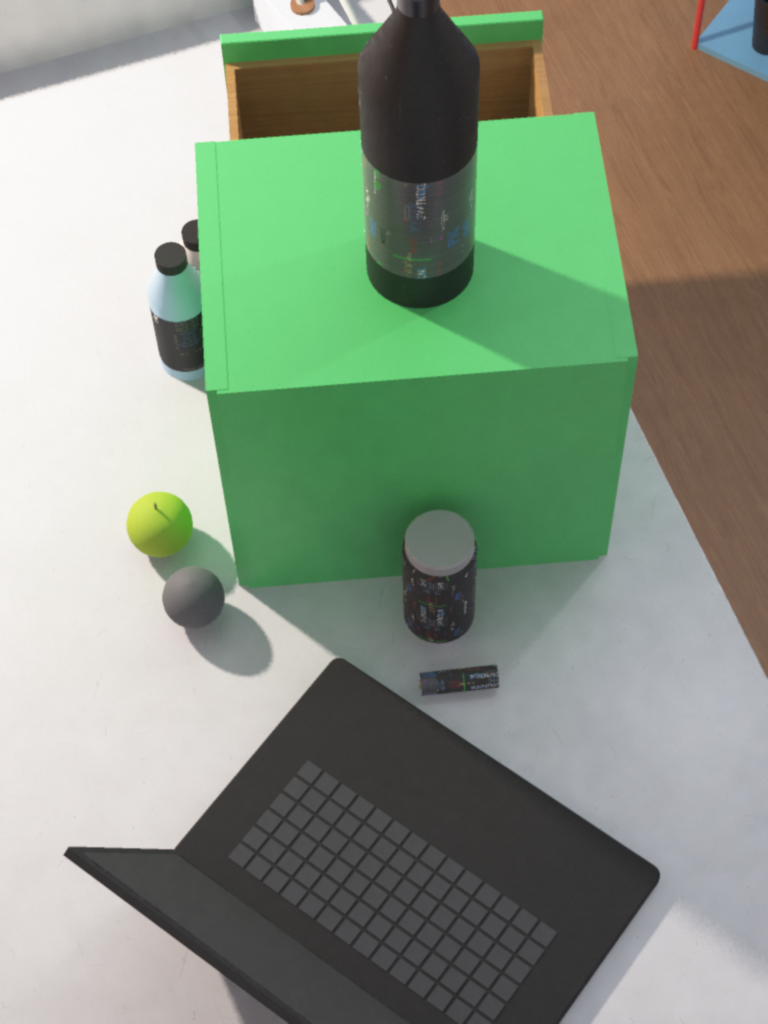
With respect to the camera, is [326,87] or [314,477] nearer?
[314,477]

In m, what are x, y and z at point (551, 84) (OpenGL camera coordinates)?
(0.255, 0.652, -3.048)

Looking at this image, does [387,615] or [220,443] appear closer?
[220,443]

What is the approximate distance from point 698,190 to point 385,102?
5.250 ft

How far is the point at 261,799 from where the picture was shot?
173.1cm

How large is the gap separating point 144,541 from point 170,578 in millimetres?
50

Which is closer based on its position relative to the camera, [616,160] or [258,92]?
[258,92]

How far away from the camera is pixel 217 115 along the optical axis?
2146 mm

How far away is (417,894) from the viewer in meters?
1.685

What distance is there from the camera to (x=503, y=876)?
66.59 inches

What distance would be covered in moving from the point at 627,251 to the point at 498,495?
1.220 meters

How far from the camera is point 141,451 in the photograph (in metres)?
1.930

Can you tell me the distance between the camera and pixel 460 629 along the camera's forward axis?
1801mm

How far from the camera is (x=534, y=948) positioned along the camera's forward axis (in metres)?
1.658

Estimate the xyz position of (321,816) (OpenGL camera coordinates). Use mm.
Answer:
(-54, -262, -1721)

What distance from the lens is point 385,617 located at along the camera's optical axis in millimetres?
1833

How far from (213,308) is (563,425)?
0.304m
